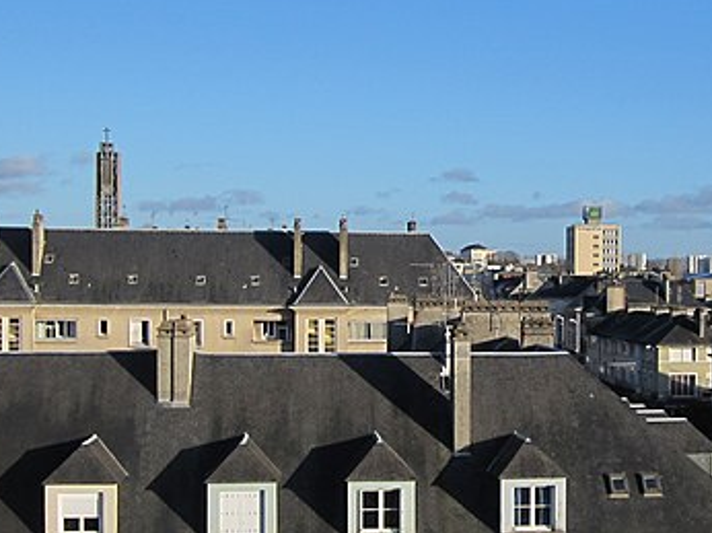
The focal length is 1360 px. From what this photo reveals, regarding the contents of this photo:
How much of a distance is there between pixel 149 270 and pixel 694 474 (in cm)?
5198

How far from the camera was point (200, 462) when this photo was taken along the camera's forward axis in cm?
2901

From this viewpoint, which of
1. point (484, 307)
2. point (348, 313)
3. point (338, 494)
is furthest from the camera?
point (348, 313)

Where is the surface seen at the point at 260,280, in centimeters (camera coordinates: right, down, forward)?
(-531, 85, 7732)

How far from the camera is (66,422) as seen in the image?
30076mm

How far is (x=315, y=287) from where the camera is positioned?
249 feet

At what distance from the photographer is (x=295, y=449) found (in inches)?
1157

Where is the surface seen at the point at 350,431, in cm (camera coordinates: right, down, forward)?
(-11, 362, 2987)

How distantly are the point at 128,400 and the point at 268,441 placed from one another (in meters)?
3.33

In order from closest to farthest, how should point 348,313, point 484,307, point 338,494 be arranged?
1. point 338,494
2. point 484,307
3. point 348,313

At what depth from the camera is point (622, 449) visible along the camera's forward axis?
29502mm

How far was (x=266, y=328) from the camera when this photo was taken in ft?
251

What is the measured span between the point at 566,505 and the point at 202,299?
4974cm

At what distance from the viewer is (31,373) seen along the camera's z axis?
31.2 meters

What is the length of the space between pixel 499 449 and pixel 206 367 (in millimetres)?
6956

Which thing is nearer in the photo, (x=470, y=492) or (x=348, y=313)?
(x=470, y=492)

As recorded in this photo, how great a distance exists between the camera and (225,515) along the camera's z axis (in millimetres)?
27629

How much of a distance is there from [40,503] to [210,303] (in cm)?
4773

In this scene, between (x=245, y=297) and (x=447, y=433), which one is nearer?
(x=447, y=433)

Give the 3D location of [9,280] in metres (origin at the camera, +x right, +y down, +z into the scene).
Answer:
(-18.37, 0.84, 74.83)

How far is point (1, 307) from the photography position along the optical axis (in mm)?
74484

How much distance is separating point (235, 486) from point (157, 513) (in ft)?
5.95

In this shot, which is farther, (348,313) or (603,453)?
(348,313)
